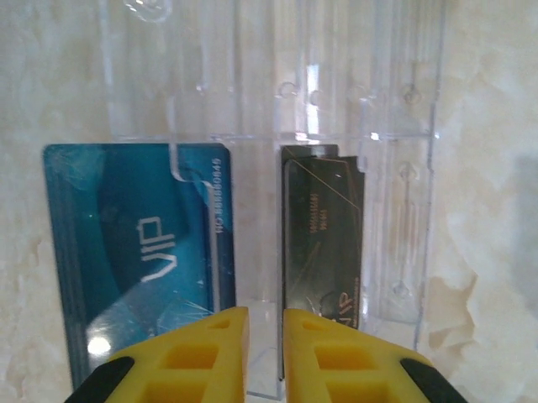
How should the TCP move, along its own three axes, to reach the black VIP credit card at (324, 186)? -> 2.1 centimeters to the right, 2.5 centimeters up, 4.0 centimeters forward
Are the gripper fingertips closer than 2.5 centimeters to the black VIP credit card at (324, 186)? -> No
